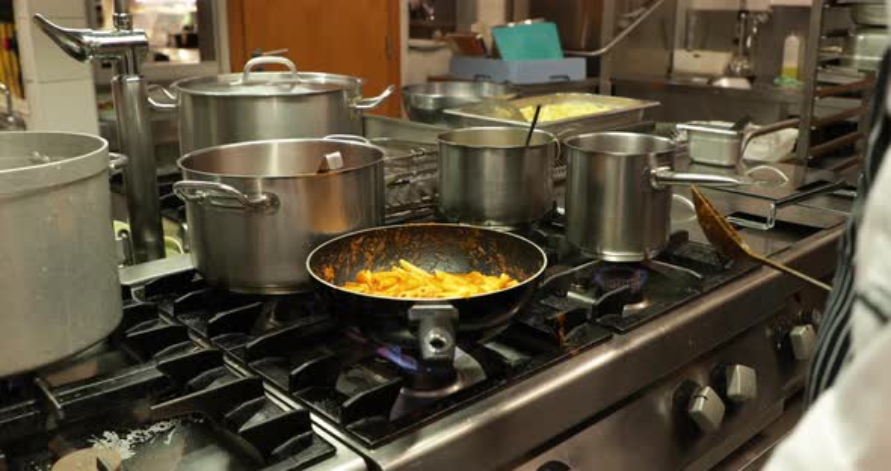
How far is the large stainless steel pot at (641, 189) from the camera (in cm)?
103.5
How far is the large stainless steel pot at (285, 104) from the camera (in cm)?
115.4
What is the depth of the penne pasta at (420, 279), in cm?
88.0
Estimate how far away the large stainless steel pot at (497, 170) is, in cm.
111.2
